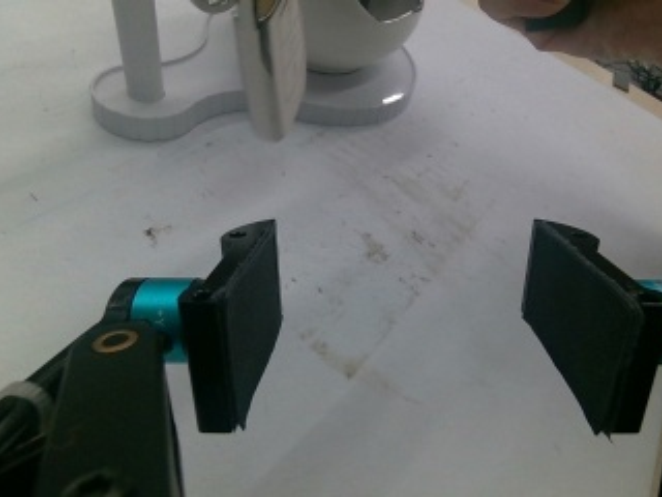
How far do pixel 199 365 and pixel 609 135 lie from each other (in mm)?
461

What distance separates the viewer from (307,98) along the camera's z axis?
31.0 centimetres

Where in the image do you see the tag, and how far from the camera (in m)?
(272,63), 0.134 m

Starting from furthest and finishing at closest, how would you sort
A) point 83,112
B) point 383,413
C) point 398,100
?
1. point 398,100
2. point 83,112
3. point 383,413

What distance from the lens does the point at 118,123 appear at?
0.860 feet

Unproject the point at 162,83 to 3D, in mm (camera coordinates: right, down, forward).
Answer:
(-99, -98, 273)

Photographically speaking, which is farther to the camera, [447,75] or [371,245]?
[447,75]

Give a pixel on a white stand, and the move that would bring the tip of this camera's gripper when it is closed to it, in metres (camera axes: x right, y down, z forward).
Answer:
[174, 102], offset (-0.111, -0.095, 0.164)

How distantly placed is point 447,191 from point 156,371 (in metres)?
0.265

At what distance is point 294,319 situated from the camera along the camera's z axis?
21.6 cm

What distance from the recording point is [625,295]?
7.2 cm

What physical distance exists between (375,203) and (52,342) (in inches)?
7.03

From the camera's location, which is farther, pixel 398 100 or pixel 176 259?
pixel 398 100

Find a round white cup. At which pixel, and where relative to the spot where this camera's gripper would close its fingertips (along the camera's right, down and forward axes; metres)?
[360,32], offset (0.001, -0.146, 0.174)

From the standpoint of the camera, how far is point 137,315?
0.272 ft

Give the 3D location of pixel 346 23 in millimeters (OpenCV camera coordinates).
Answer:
(10, -140, 280)

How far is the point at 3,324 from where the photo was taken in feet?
0.617

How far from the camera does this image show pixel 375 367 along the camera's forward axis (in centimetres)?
20.9

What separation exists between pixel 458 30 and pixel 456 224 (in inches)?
12.05

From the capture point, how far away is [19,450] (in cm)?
6.4
